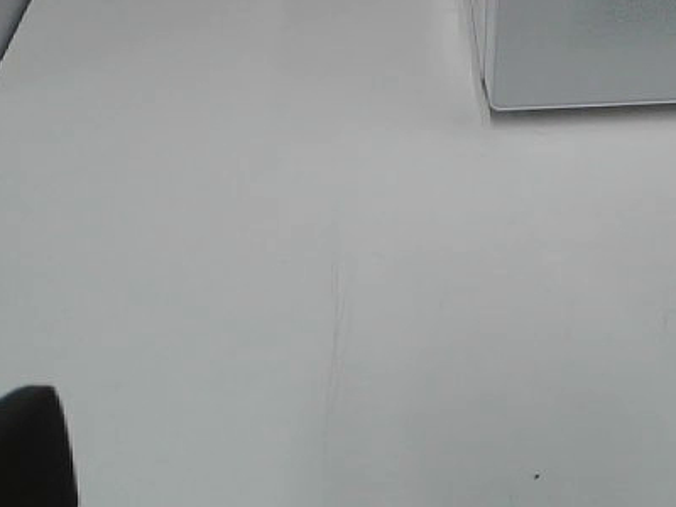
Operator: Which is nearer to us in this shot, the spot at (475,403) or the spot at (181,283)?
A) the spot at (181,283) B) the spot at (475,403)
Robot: B
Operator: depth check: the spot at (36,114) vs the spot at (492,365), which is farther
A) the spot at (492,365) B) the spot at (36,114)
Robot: B
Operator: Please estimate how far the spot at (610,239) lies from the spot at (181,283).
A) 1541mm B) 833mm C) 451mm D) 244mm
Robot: D
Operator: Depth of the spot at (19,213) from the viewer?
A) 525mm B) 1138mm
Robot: A
